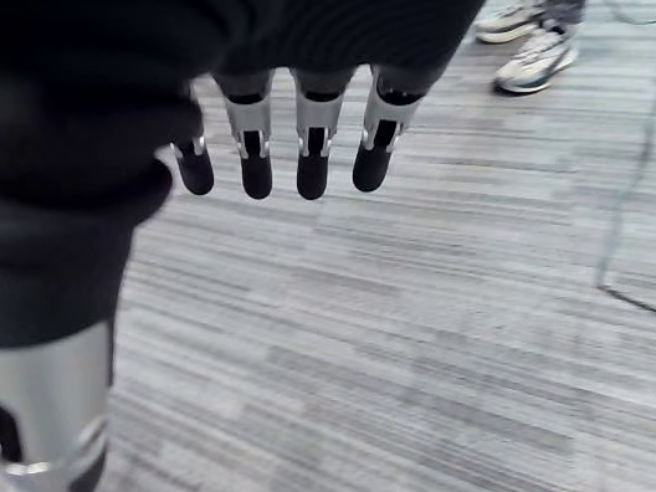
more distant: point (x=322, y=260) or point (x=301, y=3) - Point (x=322, y=260).
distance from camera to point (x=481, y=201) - 27.6 inches.
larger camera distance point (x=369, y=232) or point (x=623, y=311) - Point (x=369, y=232).
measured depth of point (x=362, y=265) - 25.4 inches.
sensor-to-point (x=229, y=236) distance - 28.8 inches.
